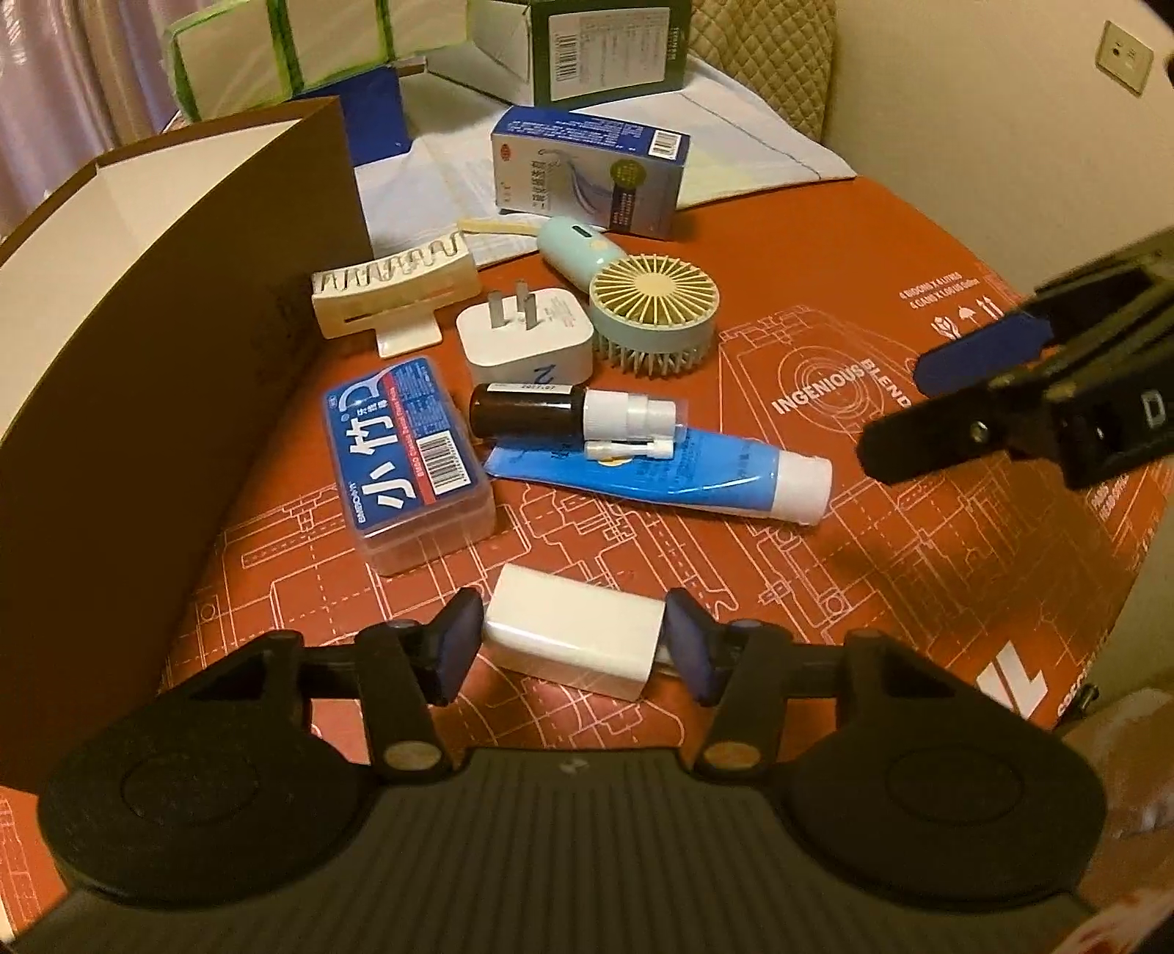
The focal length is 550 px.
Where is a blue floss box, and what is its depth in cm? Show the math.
Pixel: (404, 454)
Endpoints: (339, 491), (469, 439)
Span in pixels = √((469 - 339)² + (491 - 439)²) = 140 px
True span ≈ 5.3 cm
Depth = focal length × true span / span in pixels = 550 × 5.3 / 140 = 20.8 cm
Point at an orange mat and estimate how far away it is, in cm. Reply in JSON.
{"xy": [843, 572], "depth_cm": 20.1}
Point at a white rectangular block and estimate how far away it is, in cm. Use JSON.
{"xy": [577, 640], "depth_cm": 14.4}
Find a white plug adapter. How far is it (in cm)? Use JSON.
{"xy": [524, 340], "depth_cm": 23.5}
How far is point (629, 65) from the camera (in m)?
0.45
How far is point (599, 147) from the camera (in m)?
0.28
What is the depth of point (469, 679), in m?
0.18
